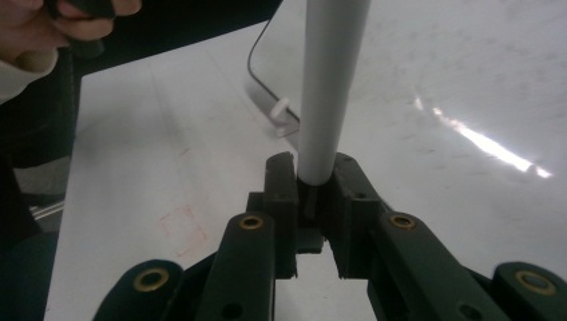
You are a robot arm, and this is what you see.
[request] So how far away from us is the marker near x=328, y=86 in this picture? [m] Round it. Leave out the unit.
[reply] 0.06
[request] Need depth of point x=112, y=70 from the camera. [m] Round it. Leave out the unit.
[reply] 0.48
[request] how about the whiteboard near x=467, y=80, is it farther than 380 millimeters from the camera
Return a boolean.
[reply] False
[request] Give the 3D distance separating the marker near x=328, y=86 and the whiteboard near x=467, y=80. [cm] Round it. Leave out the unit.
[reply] 15
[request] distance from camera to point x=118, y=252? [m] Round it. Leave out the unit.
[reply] 0.23
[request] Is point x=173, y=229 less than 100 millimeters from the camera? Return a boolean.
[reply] False
